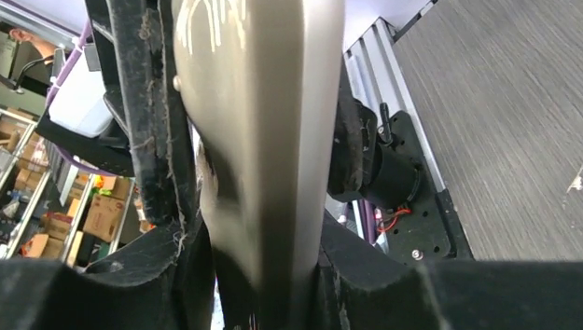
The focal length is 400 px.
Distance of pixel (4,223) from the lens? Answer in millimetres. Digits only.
3312

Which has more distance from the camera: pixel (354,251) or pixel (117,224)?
pixel (117,224)

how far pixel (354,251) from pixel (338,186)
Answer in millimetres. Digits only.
22

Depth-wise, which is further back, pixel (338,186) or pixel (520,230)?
pixel (520,230)

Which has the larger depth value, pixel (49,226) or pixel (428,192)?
pixel (49,226)

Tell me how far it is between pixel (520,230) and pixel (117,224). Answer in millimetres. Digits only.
3691

